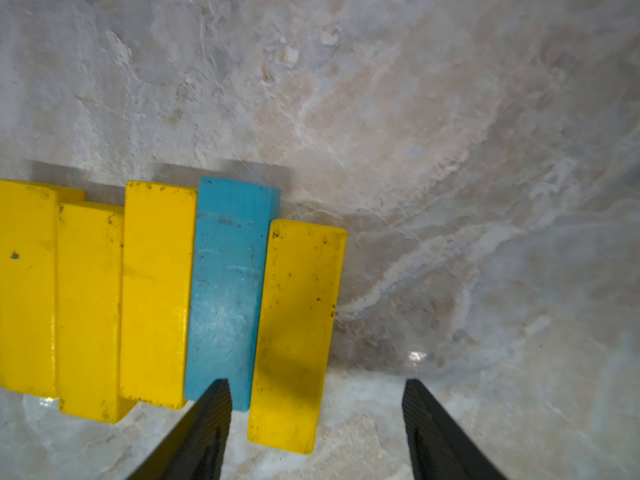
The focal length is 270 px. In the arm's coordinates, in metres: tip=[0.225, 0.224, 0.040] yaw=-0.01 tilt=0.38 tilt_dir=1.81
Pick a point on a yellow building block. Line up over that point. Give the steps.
Yellow building block: pixel (159, 229)
Where the gripper would land: (325, 371)
Offset right in the picture: about -0.066 m
Offset up in the picture: about 0.053 m
Picture right, in the arm's axes = (cos(yaw), sin(yaw)) = (cos(-0.01), sin(-0.01)) = (1.000, -0.010)
Picture up, in the arm's axes = (-sin(yaw), cos(yaw)) = (0.010, 1.000)
Move = offset right * picture right + offset up * picture up = -0.066 * (1.000, -0.010) + 0.053 * (0.010, 1.000) = (-0.065, 0.054) m
New position = tip + move = (0.225, 0.224) + (-0.065, 0.054) = (0.160, 0.278) m
Distance to move = sqrt((-0.065)^2 + 0.054^2) = 0.085 m
Already lined up (within 0.02 m)? 0.085 >= 0.02, so no
